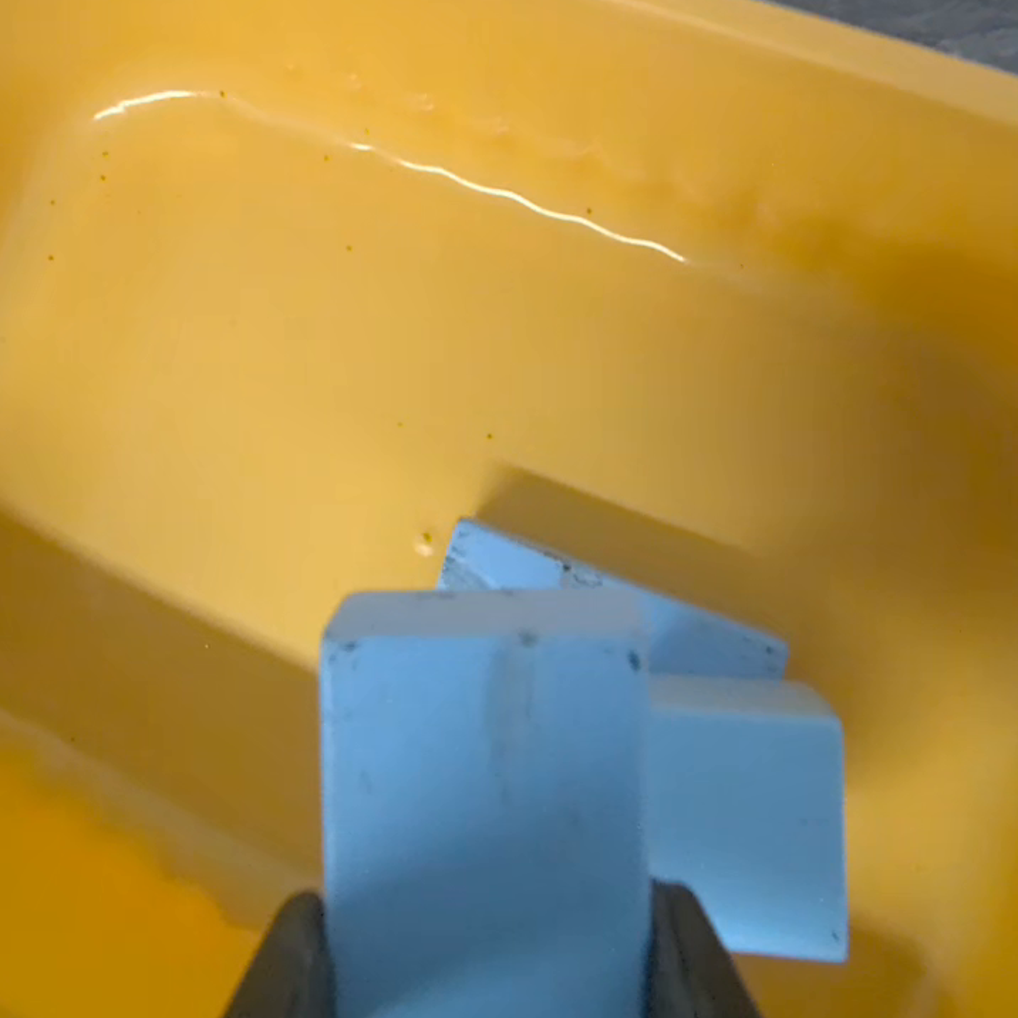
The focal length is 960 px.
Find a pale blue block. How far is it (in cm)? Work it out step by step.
Pixel: (488, 897)
Edge pixels: (327, 924), (648, 919)
Apparent size = √((648 − 327)² + (924 − 919)²) = 321 px
Physical size ≈ 2.8 cm
Depth = focal length × physical size / apparent size = 960 × 2.8 / 321 = 8.4 cm
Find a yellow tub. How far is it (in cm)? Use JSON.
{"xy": [222, 222], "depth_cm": 20.2}
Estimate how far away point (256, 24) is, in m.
0.178
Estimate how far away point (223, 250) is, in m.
0.201
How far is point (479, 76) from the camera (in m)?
0.160
